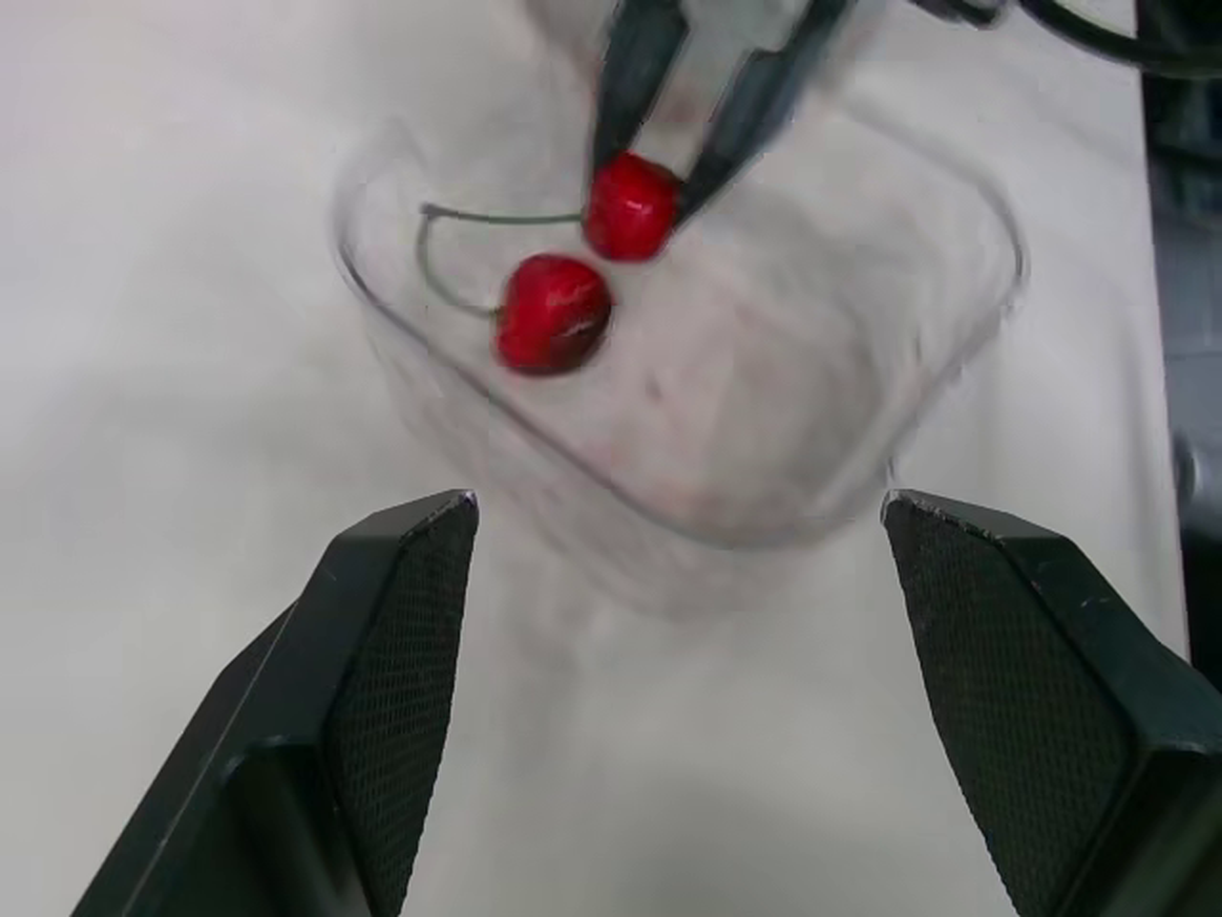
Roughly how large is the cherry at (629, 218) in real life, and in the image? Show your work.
True size ≈ 2.6 cm
Edges: (619, 260), (644, 160)
Size in the image = √((644 - 619)² + (260 - 160)²) = 103 px
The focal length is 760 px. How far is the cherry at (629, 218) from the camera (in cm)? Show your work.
Depth = focal length · true size / size in the image = 760 · 2.6 / 103 = 19.2 cm
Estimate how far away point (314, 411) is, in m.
0.241
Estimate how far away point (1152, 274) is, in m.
0.314
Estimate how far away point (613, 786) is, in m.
0.196
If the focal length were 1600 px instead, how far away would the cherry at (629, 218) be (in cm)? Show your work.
Depth = focal length · true size / size in the image = 1600 · 2.6 / 103 = 40.4 cm
